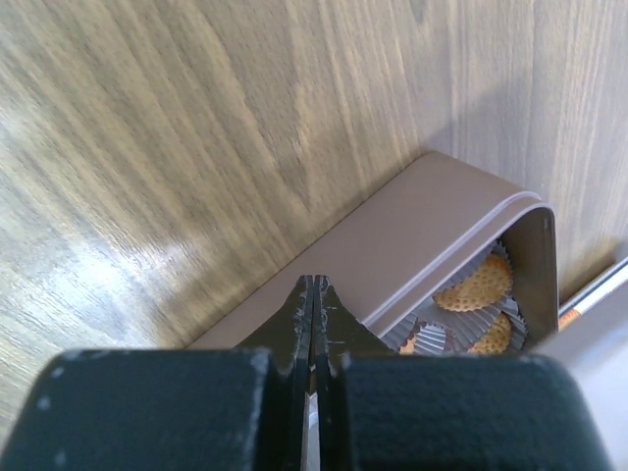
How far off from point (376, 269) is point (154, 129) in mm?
95

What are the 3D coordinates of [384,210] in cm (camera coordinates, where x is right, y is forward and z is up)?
(3.0, 17.3, 1.3)

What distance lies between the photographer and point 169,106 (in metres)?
0.12

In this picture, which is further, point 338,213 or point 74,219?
point 338,213

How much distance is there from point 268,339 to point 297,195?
0.09 meters

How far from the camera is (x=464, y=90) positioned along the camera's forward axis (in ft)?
0.59

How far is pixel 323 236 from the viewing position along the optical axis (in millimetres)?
180

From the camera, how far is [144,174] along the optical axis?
129 millimetres

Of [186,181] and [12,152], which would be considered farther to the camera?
[186,181]

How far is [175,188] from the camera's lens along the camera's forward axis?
136 millimetres

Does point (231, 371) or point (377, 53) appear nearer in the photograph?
point (231, 371)

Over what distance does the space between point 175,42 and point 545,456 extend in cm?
13.0

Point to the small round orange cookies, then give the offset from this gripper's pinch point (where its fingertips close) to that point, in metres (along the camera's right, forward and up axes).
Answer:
[474, 285], offset (0.090, 0.066, -0.009)

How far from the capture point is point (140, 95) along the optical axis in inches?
4.62

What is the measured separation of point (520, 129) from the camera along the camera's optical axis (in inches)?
8.49

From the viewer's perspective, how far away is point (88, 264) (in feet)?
0.44

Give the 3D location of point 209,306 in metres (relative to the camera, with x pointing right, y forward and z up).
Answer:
(-0.047, 0.168, -0.030)

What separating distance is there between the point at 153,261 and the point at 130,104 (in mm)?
58
